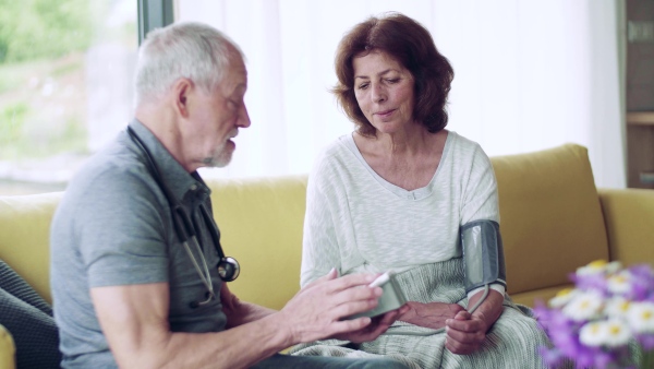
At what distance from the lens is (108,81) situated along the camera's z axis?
2828 millimetres

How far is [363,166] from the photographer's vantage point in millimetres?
2152

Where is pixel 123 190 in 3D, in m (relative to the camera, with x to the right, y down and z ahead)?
(-0.34, 0.01, 1.35)

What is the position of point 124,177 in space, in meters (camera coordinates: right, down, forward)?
(-0.34, -0.01, 1.36)

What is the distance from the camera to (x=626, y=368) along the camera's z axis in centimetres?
113

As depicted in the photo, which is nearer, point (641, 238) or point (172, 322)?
point (172, 322)

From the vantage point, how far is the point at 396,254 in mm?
2090

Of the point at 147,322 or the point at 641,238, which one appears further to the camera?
the point at 641,238

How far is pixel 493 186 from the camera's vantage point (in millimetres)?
2145

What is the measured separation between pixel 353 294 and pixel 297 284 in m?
1.04

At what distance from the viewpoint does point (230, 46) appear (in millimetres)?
1496

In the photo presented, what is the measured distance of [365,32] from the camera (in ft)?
7.09

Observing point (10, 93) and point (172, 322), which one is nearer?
point (172, 322)

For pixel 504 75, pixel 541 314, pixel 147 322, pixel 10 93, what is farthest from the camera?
pixel 504 75

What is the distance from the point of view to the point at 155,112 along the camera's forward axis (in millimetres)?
1461

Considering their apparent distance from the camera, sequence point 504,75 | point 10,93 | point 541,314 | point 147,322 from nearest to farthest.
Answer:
point 541,314 < point 147,322 < point 10,93 < point 504,75

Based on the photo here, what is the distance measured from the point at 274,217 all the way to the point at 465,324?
0.82 metres

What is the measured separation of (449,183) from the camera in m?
2.13

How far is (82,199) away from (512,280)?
1826 millimetres

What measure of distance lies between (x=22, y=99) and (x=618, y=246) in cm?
220

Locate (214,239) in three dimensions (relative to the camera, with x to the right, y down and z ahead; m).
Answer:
(-0.23, 0.11, 1.62)

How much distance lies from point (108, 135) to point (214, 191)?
0.64 meters

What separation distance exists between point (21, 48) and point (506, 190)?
1719 mm
